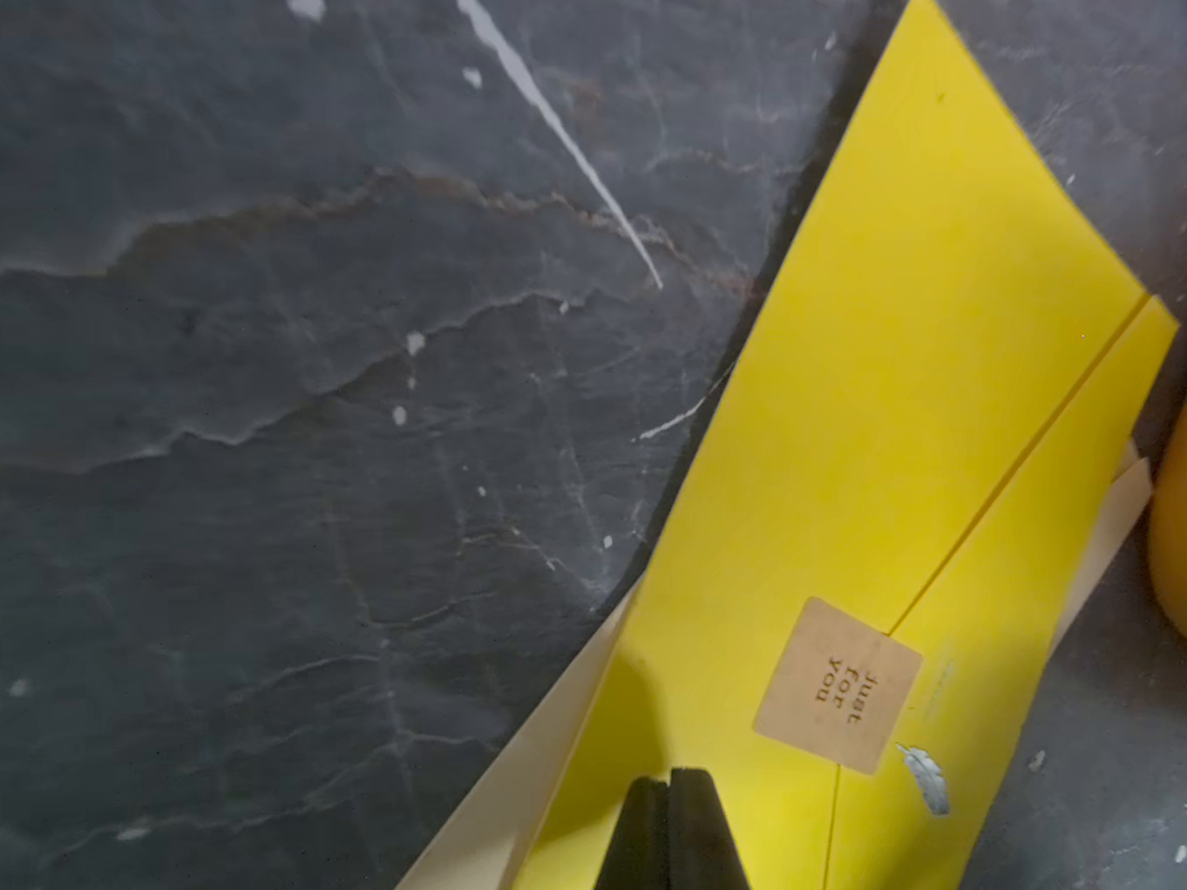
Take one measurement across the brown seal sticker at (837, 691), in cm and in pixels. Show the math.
Physical span: about 2.8 cm
Opposite edges: (812, 752), (865, 624)
Span in pixels = sqrt((865 - 812)^2 + (752 - 624)^2) = 139 px
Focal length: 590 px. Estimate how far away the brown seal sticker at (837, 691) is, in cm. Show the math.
Distance = focal length * physical span / span in pixels = 590 * 2.8 / 139 = 11.9 cm
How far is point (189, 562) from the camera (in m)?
0.075
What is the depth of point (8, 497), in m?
0.067
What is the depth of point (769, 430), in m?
0.109
